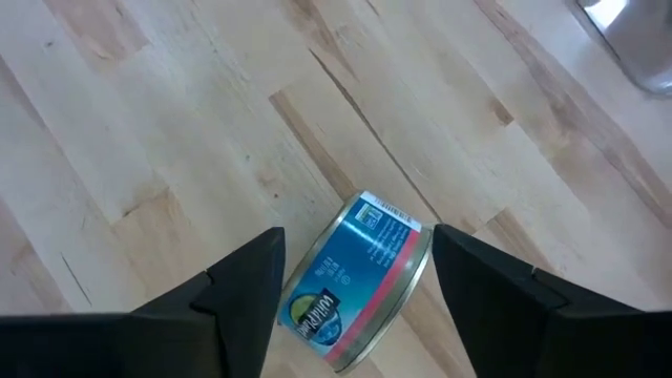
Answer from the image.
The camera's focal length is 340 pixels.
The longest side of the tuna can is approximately 7.4 centimetres.
